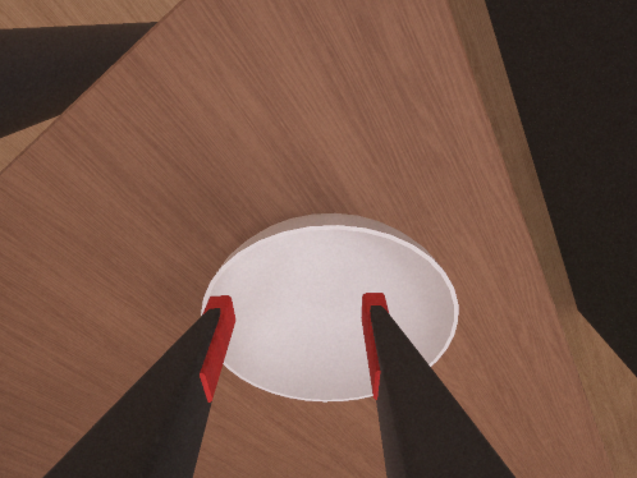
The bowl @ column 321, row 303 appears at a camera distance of 326 millimetres.
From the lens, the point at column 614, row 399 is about 2058 millimetres away.
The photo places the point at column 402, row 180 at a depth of 258 millimetres.
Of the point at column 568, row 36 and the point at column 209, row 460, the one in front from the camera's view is the point at column 209, row 460.
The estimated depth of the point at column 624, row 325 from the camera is 1160 millimetres.
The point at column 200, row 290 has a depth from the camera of 322 millimetres.
